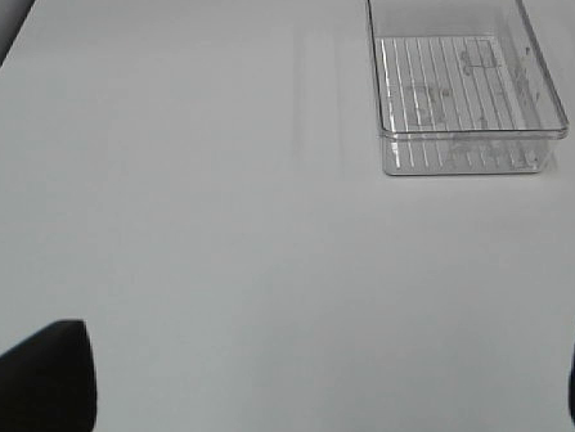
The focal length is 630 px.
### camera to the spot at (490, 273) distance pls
41.5 cm.

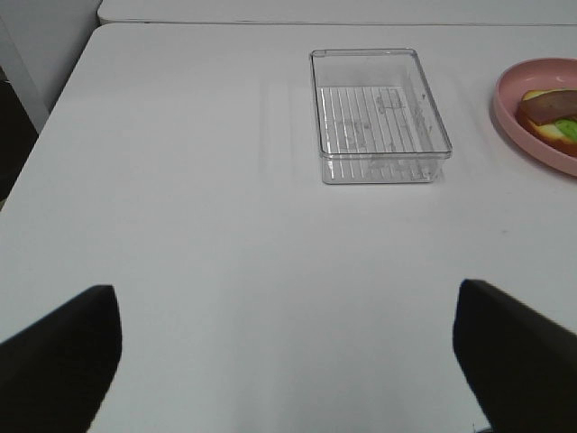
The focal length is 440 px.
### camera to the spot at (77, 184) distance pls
47.3 cm.

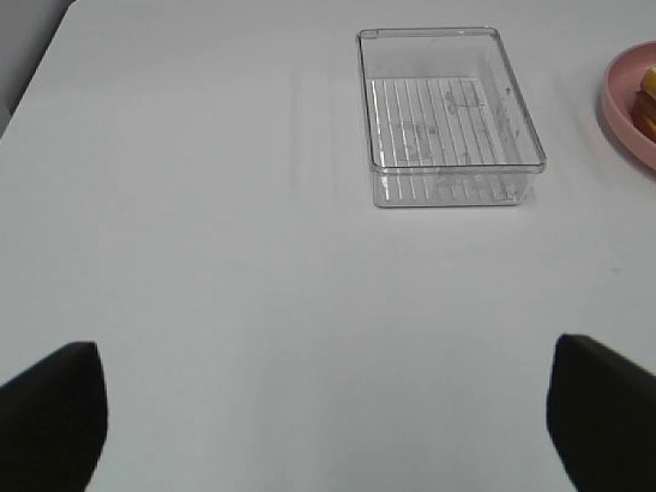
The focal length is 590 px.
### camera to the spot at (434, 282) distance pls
43.3 cm.

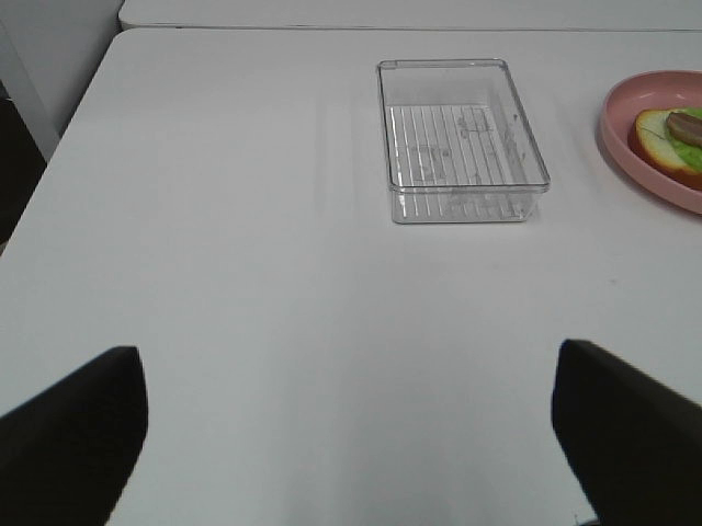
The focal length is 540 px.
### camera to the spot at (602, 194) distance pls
50.5 cm.

